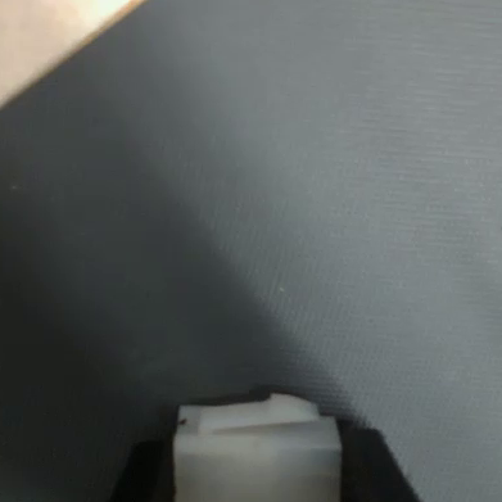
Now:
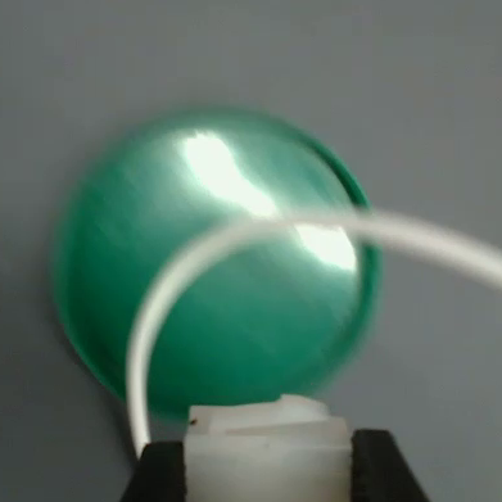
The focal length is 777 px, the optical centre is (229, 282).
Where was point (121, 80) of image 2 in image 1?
out of view
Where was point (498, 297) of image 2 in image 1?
out of view
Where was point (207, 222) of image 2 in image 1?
out of view
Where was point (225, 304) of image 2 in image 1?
out of view
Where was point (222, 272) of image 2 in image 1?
out of view
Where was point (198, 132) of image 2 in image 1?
out of view
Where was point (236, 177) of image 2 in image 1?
out of view
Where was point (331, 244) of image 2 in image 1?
out of view
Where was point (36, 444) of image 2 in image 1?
out of view
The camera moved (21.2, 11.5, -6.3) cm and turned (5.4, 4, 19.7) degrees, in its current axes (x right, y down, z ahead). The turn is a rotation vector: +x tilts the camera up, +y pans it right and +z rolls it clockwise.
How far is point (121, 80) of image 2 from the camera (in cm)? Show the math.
Same point in image 1: out of view, so can't triangulate
Depth ≈ 21.0 cm
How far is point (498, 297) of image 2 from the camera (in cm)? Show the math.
Same point in image 1: out of view, so can't triangulate
Depth ≈ 22.8 cm
